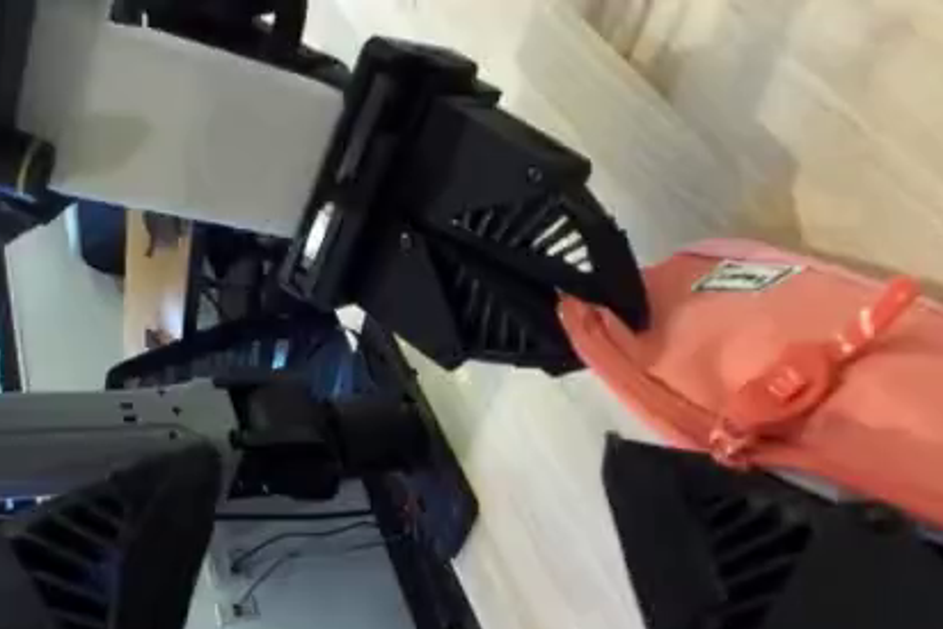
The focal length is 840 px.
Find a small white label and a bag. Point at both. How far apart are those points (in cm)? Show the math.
Small white label: at (735, 275), depth ≈ 29.5 cm
Bag: at (802, 369), depth ≈ 23.2 cm
Offset in the image plane ≈ 3.6 cm
Depth offset = 29.5 - 23.2 = 6.3 cm
Straight-line distance = √(offset in the image plane² + depth offset²) = √(3.6² + 6.3²) = 7.3 cm
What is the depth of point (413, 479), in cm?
62.7
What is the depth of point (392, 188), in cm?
30.9
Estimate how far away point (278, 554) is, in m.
2.715
